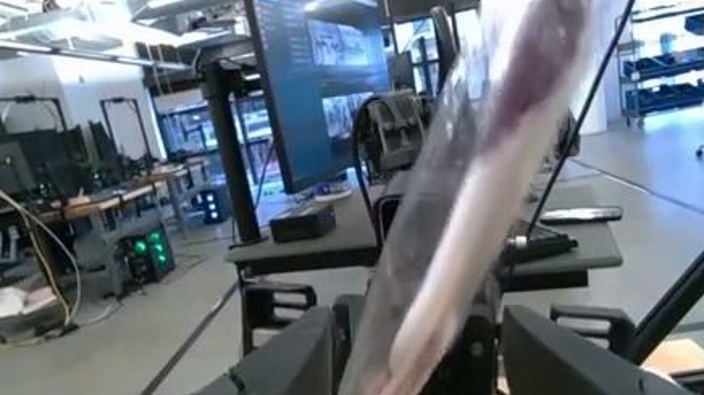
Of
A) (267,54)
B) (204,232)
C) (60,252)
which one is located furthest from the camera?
(204,232)

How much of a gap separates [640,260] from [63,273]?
4380mm

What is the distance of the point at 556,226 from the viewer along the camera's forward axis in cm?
107.4

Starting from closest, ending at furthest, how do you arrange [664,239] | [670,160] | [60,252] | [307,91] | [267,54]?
1. [267,54]
2. [307,91]
3. [664,239]
4. [60,252]
5. [670,160]

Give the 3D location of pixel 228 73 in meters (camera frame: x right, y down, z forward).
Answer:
(-0.264, -0.264, 1.145)

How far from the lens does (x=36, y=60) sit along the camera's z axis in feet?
17.973

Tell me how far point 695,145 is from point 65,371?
5821 mm

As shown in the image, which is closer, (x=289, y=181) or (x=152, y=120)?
(x=289, y=181)

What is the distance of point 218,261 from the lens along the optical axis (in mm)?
4945

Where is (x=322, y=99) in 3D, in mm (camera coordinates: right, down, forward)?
(-60, -198, 1076)

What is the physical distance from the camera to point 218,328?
11.075 feet

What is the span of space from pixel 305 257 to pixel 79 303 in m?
3.966

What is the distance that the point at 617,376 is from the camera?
0.232 ft

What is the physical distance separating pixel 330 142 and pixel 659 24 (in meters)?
5.860

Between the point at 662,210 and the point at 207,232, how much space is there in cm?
434.7

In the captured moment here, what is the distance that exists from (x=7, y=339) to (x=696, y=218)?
5.069m

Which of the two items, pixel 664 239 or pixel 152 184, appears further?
pixel 152 184

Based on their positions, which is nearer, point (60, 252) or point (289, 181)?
point (289, 181)

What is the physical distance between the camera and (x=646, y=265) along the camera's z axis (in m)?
2.935

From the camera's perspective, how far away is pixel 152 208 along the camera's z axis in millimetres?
5244

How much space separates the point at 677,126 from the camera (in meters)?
5.814

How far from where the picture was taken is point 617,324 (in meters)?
0.212

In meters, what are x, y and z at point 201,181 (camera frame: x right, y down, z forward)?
(-1.656, -0.170, 5.812)
